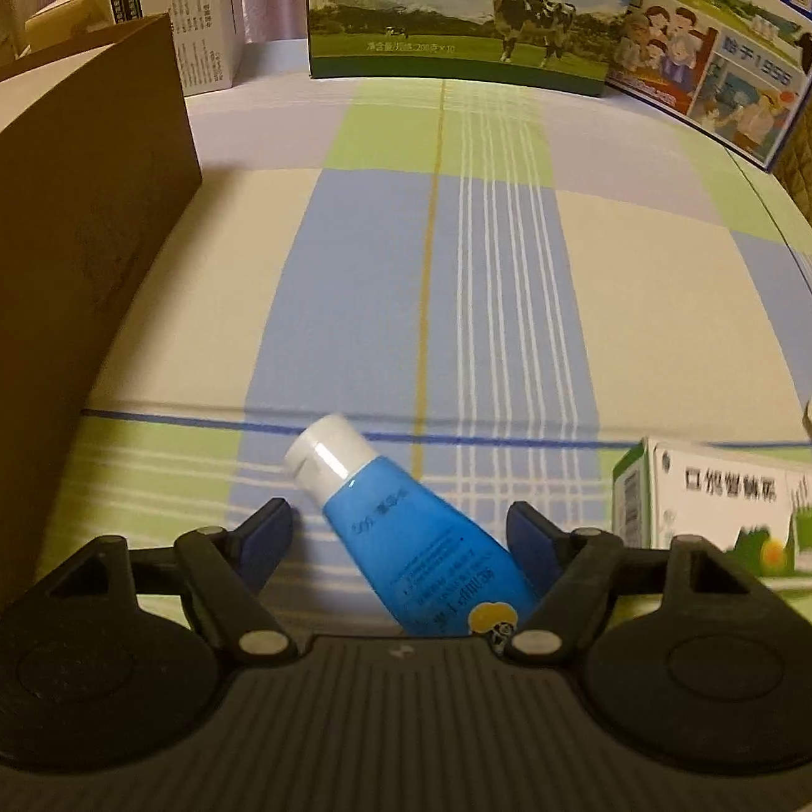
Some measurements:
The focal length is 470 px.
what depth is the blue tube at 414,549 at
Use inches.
5.2 in
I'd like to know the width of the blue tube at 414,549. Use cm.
3.4 cm
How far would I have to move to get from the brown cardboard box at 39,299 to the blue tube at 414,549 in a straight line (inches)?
6.2 in
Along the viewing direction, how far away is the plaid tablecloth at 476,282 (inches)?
8.3 in
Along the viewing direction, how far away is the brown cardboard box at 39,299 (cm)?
12.8 cm
